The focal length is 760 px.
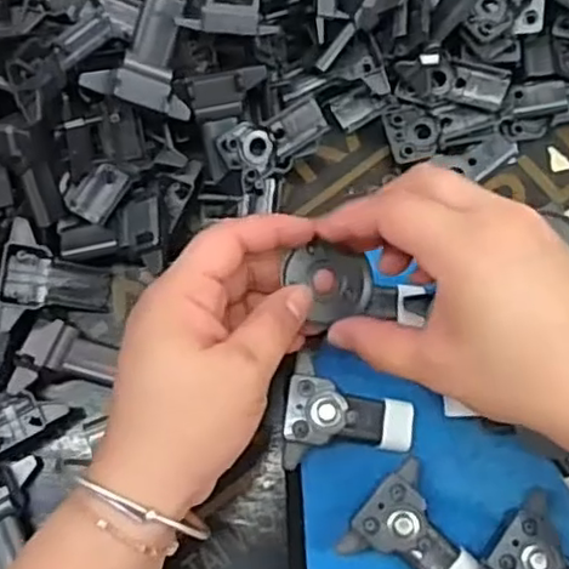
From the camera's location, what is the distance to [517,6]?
0.412 metres

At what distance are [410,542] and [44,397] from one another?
0.673 ft

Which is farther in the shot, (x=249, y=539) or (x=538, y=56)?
(x=538, y=56)

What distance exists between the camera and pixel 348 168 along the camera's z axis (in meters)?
0.441

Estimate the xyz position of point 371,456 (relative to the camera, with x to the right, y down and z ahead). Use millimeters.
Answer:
(44, 87, 386)

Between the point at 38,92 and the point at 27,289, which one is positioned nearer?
the point at 38,92

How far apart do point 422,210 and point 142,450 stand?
13.6 centimetres

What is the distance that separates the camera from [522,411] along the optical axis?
0.279 m

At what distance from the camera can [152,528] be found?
27.1 cm

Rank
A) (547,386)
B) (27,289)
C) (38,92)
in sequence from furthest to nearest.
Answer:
(27,289), (38,92), (547,386)

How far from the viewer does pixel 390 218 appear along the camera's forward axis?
11.37 inches

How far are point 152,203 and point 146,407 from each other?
15.5 cm

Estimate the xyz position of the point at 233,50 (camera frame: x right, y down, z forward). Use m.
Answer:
(-0.027, -0.124, 0.397)

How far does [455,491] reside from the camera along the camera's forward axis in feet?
1.270

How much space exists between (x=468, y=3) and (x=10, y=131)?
0.250m

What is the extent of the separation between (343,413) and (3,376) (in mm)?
175

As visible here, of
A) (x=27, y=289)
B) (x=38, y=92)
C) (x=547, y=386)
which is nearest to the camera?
(x=547, y=386)

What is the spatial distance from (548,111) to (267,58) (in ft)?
0.546

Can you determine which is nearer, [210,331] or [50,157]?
[210,331]

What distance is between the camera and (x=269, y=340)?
0.297 metres

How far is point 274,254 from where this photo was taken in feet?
1.100

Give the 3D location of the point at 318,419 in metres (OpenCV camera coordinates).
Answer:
(0.017, 0.066, 0.374)

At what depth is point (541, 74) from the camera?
0.436 meters
